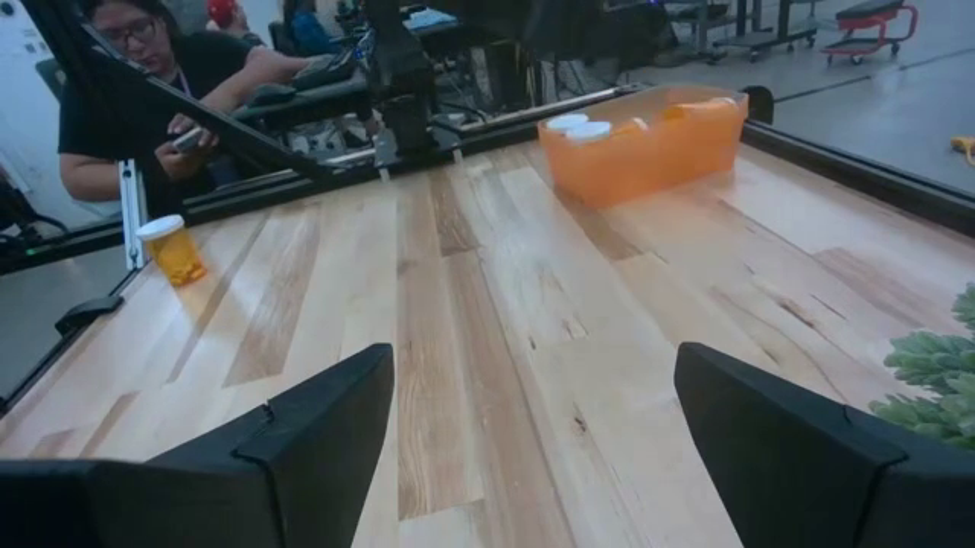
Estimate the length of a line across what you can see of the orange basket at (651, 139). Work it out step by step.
Physical size ≈ 20.2 cm
Edges: (552, 170), (747, 111)
Size in pixels = √((747 − 552)² + (170 − 111)²) = 204 px
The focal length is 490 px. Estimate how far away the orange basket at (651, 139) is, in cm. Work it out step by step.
Depth = focal length × physical size ÷ size in pixels = 490 × 20.2 ÷ 204 = 48.5 cm
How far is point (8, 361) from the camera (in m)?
0.46
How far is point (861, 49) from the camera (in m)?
3.75
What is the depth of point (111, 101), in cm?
60.9
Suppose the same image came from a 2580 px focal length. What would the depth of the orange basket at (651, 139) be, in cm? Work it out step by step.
Depth = focal length × physical size ÷ size in pixels = 2580 × 20.2 ÷ 204 = 255.5 cm
